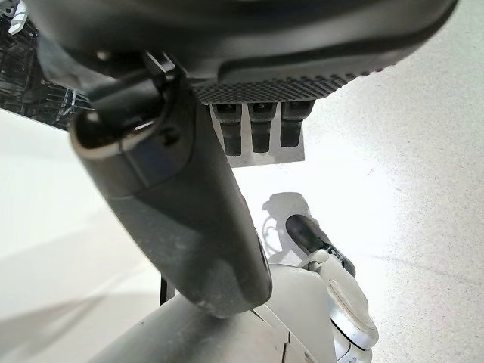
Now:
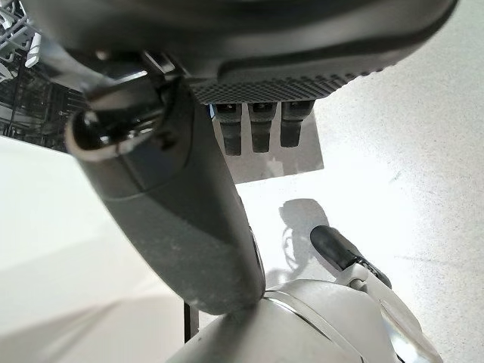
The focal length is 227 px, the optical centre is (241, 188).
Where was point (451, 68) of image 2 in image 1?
[432, 73]
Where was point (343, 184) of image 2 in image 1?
[321, 177]
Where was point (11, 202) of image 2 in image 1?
out of view
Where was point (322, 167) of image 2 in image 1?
[303, 158]
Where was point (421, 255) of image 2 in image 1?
[384, 247]
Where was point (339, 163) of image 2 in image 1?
[319, 156]
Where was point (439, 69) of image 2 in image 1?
[420, 73]
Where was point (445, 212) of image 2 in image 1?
[410, 209]
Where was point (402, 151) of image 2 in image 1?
[378, 149]
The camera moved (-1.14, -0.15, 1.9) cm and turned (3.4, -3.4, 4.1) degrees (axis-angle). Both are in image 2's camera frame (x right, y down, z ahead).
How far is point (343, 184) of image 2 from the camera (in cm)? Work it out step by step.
In image 1: (321, 177)
Lens distortion: small
With the camera's turn undone = (321, 177) rotated by (-3.4, 3.4, -4.1) degrees = (336, 184)
Disparity in x = 336 − 343 = -7 px, too small to triangulate
Estimated depth ≈ 60.3 cm
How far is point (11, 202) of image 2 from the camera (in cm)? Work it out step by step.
In image 1: out of view, so can't triangulate
Estimated depth ≈ 31.9 cm
